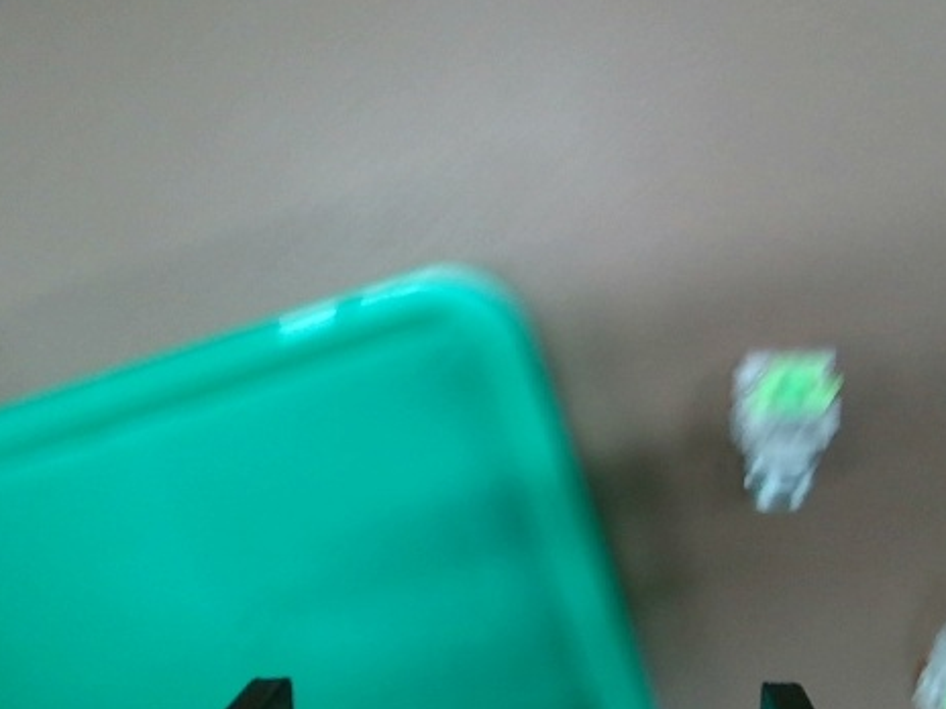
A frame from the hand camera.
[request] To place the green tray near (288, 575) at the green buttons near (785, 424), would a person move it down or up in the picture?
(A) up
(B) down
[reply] A
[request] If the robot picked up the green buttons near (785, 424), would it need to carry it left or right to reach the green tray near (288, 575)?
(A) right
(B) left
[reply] B
